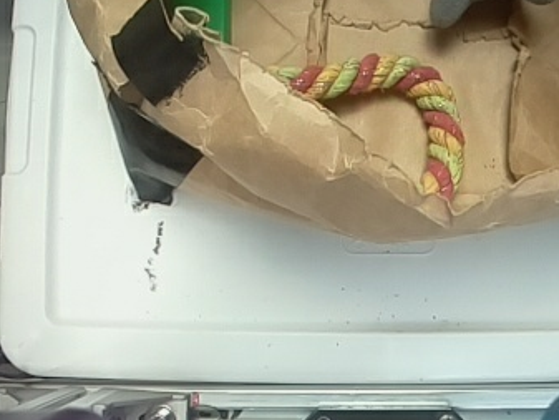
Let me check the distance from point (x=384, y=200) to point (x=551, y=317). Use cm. 15.4
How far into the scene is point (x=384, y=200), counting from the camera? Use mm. 178
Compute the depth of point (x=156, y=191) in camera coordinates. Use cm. 29.4
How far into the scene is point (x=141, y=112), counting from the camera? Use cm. 19.5
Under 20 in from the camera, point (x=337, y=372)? Yes.
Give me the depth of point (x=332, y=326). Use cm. 28.1
